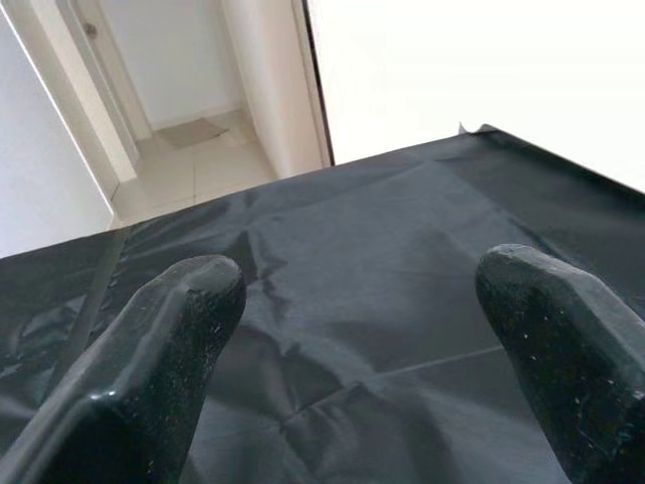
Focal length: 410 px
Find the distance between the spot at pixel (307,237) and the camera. Around 363 mm.
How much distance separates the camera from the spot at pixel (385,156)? Around 490 mm.
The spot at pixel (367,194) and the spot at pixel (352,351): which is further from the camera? The spot at pixel (367,194).
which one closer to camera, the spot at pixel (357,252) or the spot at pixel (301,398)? The spot at pixel (301,398).
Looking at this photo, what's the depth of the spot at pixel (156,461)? Around 63 mm.
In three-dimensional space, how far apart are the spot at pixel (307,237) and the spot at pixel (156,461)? Around 302 mm.
